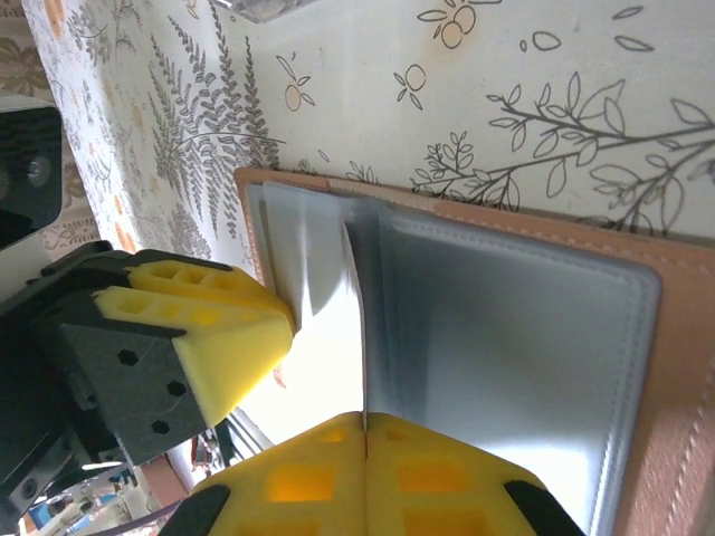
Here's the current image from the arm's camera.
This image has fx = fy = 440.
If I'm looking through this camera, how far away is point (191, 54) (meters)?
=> 0.18 m.
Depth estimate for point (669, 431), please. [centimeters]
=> 8 cm.
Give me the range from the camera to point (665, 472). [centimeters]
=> 8 cm.
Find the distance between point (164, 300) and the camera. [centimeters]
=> 15 cm.
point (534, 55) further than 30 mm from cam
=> Yes.
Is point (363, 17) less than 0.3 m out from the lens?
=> Yes.
